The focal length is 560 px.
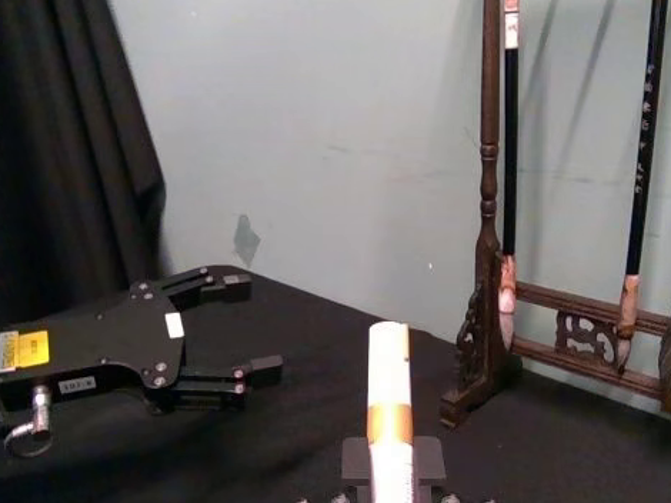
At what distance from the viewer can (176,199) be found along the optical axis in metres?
0.91

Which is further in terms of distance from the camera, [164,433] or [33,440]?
[164,433]

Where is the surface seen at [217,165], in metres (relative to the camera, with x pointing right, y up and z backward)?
(-0.161, 0.118, -0.785)

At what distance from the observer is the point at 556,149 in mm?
416

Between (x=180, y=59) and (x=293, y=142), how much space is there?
245mm

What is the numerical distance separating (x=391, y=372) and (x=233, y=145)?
2.031 feet

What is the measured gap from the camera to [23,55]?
0.81m

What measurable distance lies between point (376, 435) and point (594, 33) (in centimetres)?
33.6

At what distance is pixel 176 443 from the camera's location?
43.7 centimetres

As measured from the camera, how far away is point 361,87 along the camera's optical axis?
0.55 m

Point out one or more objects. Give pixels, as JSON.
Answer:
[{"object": "orange-brown band", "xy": [390, 425]}]

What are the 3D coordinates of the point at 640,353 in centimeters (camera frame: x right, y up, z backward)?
(21.6, -7.2, -38.3)

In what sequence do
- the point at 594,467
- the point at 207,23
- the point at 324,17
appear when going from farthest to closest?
1. the point at 207,23
2. the point at 324,17
3. the point at 594,467

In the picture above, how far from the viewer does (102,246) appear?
2.890 feet

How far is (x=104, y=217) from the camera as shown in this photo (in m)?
0.88

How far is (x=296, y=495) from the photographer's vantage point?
371 millimetres

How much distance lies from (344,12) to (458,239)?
0.24 m

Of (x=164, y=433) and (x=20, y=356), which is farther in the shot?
(x=164, y=433)
